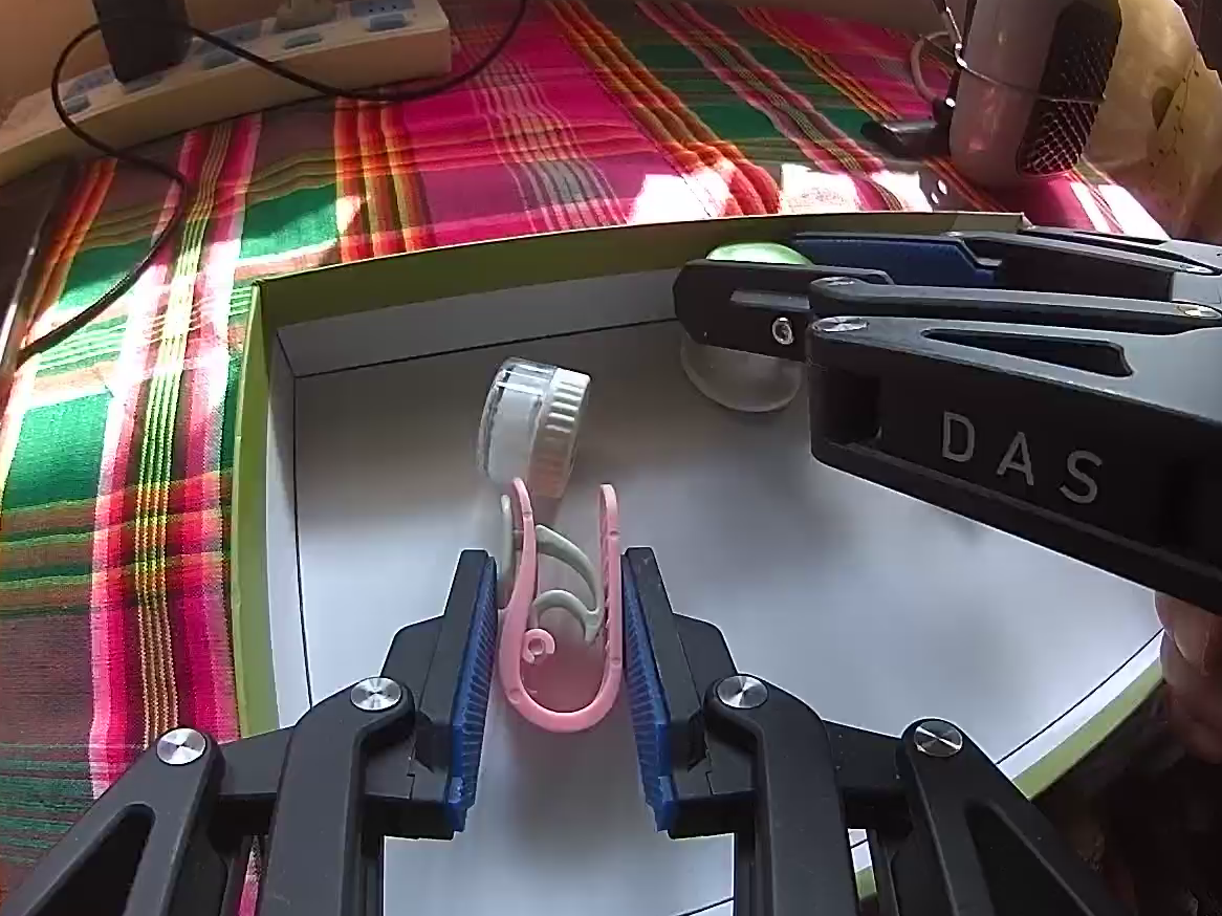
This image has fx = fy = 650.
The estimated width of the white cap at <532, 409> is 19 mm.
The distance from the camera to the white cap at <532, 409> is 126 mm.
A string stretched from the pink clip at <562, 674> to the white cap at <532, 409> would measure 52 mm.
